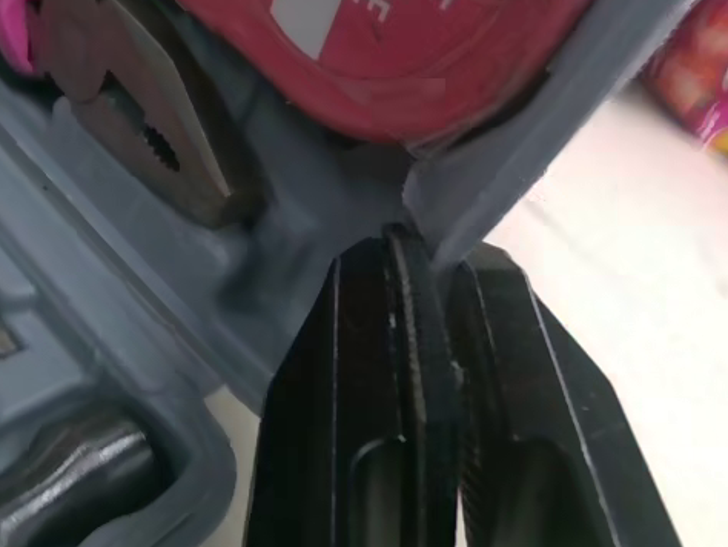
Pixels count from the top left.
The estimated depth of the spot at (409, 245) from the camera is 8.0 cm.
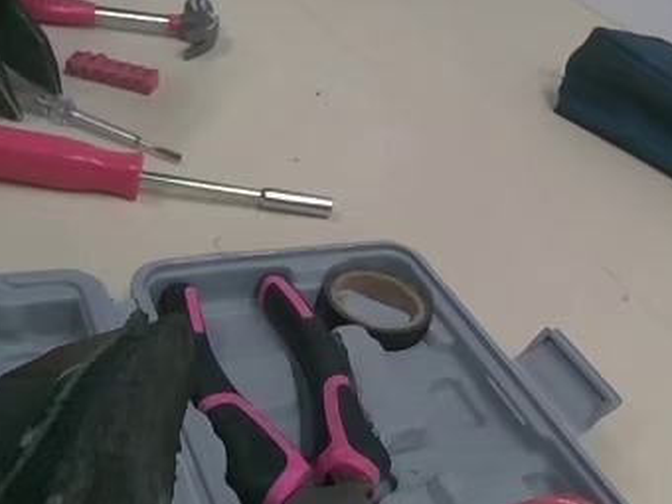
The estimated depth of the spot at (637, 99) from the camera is 53.9 cm.
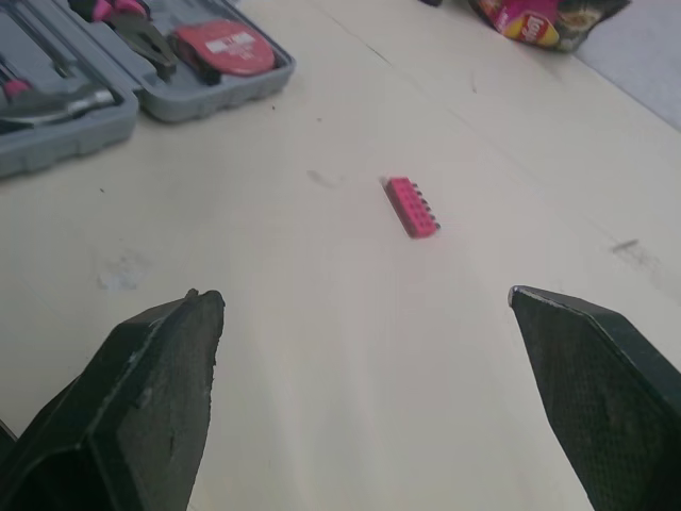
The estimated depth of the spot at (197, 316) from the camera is 8.4 cm.
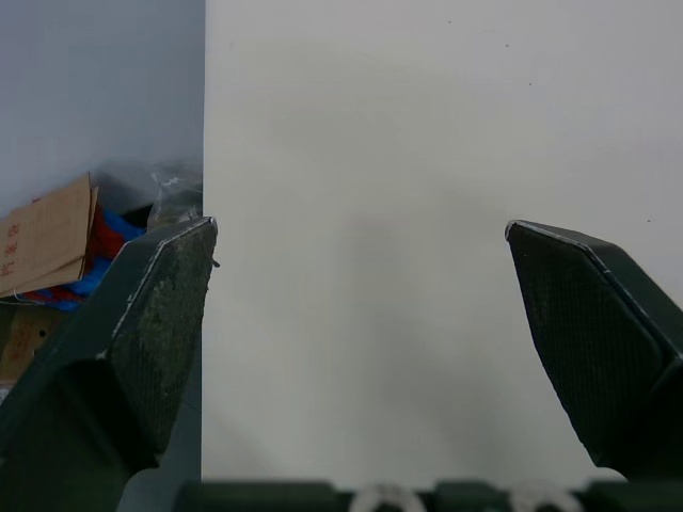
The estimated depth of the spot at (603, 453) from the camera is 6.7 cm.
